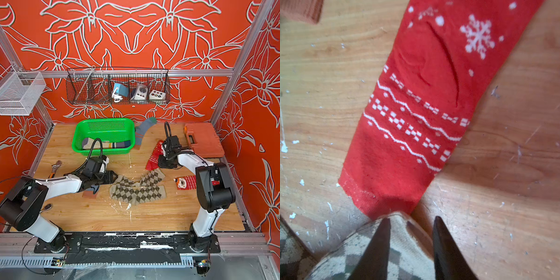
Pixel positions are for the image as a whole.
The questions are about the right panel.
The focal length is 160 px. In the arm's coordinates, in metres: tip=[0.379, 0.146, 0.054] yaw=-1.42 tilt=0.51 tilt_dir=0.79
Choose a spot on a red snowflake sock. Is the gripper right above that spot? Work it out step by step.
Red snowflake sock: pixel (418, 121)
Going straight down, the gripper lands at: (428, 198)
Error right in the image ≈ -0.007 m
Error up in the image ≈ 0.060 m
Image right, in the arm's axes = (cos(yaw), sin(yaw)) = (cos(-1.42), sin(-1.42)) = (0.150, -0.989)
Image up, in the arm's axes = (-sin(yaw), cos(yaw)) = (0.989, 0.150)
Move = error right · image right + error up · image up = -0.007 · (0.150, -0.989) + 0.060 · (0.989, 0.150) = (0.058, 0.016) m
Target = tip + move = (0.379, 0.146) + (0.058, 0.016) = (0.437, 0.162) m
Length of the move = √(0.058² + 0.016²) = 0.060 m
Lined up (within 0.02 m)? 0.060 ≥ 0.02, so no
